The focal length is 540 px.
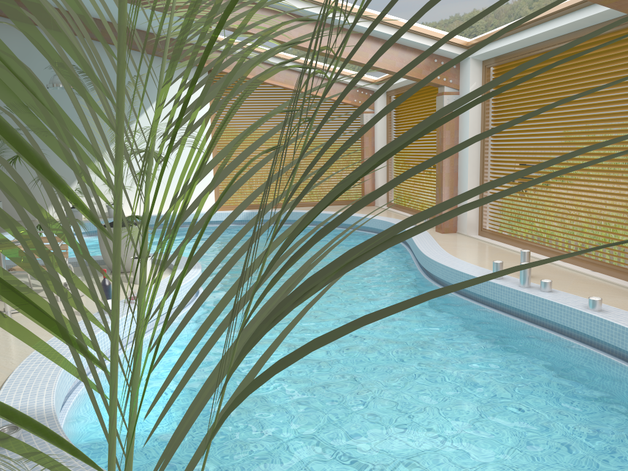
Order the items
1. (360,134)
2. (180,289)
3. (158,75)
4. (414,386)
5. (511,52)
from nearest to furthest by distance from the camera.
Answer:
(360,134) < (414,386) < (180,289) < (511,52) < (158,75)

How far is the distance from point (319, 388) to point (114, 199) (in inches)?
165

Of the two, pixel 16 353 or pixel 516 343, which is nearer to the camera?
pixel 16 353

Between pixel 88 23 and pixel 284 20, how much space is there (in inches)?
365

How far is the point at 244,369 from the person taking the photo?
15.5ft

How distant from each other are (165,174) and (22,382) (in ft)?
35.2

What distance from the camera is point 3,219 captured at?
0.27m

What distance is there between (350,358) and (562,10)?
506 centimetres

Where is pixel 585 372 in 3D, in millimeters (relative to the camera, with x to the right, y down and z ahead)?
(2238, 1128, 4475)

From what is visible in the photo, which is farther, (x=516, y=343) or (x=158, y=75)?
(x=158, y=75)

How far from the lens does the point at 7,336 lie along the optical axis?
16.2 feet

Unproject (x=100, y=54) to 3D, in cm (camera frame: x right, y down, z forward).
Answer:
(-521, -442, 1326)

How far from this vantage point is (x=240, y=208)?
0.75 metres

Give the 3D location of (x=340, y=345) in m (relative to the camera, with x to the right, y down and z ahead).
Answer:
(0.26, 1.06, 5.22)

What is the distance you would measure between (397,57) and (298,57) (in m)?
9.03

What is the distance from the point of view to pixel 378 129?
1424cm

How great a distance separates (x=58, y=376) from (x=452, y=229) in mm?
7664

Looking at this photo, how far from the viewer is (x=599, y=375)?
174 inches

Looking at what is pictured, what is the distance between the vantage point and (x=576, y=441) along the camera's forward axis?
345cm

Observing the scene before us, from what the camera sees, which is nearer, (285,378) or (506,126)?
(506,126)

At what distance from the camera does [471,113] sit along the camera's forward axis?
30.7 ft

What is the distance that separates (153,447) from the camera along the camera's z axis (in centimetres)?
351

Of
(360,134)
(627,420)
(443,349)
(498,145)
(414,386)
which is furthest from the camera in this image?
(498,145)
